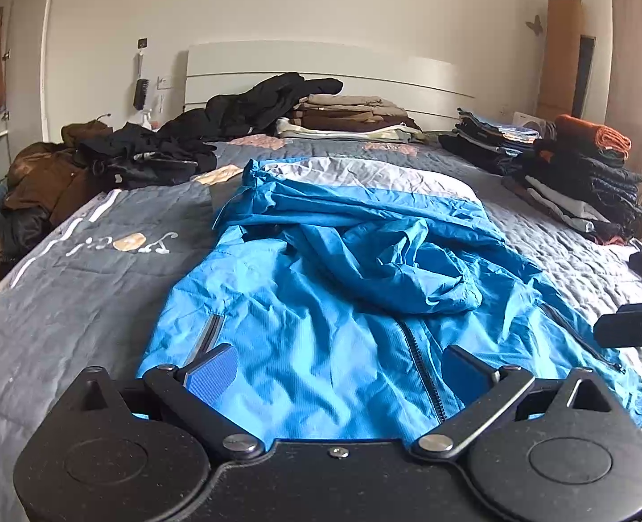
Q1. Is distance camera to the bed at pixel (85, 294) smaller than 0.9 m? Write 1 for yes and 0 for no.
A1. 1

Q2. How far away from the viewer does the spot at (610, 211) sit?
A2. approximately 0.633 m

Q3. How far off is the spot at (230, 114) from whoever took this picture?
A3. approximately 1.356 m

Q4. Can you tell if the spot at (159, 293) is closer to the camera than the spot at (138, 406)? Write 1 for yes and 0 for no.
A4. 0

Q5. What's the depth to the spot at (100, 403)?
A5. approximately 0.074 m

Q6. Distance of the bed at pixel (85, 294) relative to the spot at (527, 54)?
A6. approximately 2.605 m

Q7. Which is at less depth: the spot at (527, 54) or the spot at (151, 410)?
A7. the spot at (151, 410)

